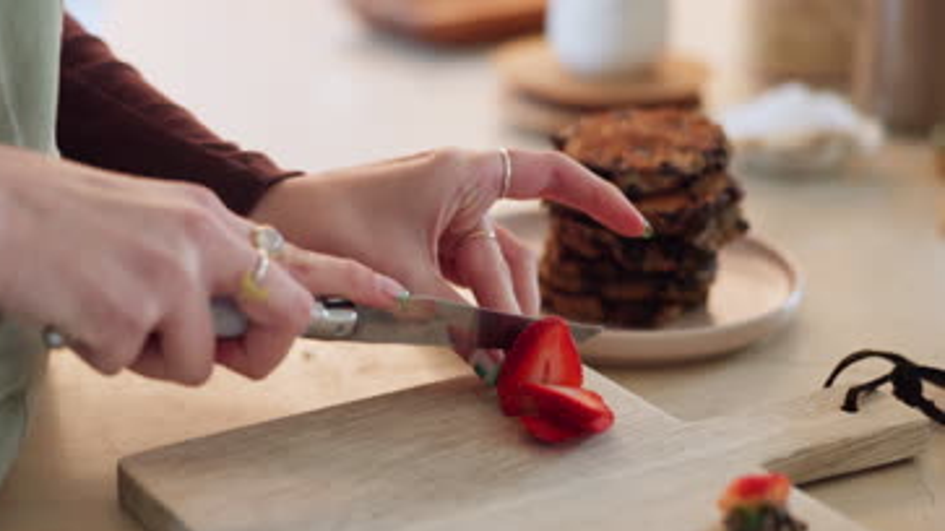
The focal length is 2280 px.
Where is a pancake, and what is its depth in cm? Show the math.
Position in the image: (649, 248)
Edge pixels: (555, 240), (748, 227)
Size in pixels = sqrt((748 - 555)^2 + (240 - 227)^2) = 193 px
Real size ≈ 8.5 cm
Depth = focal length * real size / size in pixels = 2280 * 8.5 / 193 = 100.4 cm
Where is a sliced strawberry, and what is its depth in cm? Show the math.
Position in the image: (563, 409)
Edge pixels: (511, 399), (613, 417)
Size in pixels = sqrt((613 - 511)^2 + (417 - 399)^2) = 104 px
Real size ≈ 3.9 cm
Depth = focal length * real size / size in pixels = 2280 * 3.9 / 104 = 85.5 cm
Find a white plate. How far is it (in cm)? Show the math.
Position in the image: (722, 318)
Edge pixels: (592, 363), (800, 272)
Size in pixels = sqrt((800 - 592)^2 + (363 - 272)^2) = 227 px
Real size ≈ 10.4 cm
Depth = focal length * real size / size in pixels = 2280 * 10.4 / 227 = 104.5 cm
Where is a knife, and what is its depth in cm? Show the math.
Position in the image: (389, 324)
Edge pixels: (50, 329), (597, 329)
Size in pixels = 597 - 50 = 547 px
Real size ≈ 21.1 cm
Depth = focal length * real size / size in pixels = 2280 * 21.1 / 547 = 87.9 cm
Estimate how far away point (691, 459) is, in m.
0.848
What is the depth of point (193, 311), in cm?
78.9
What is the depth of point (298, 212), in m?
0.925
